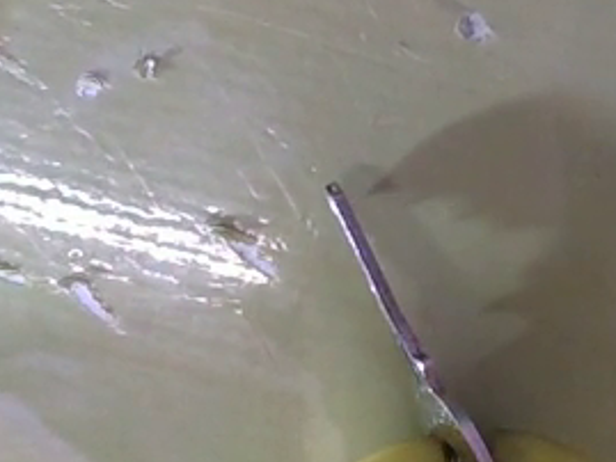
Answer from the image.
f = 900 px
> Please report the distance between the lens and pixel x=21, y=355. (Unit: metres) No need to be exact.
roughly 0.10 metres
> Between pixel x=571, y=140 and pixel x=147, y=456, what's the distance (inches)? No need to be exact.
roughly 2 inches
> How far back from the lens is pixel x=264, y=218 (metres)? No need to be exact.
roughly 0.09 metres
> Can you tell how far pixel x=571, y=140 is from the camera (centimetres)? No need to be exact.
roughly 8 centimetres
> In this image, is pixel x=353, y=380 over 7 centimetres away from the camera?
yep
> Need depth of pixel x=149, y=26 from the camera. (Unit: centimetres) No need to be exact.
roughly 9 centimetres
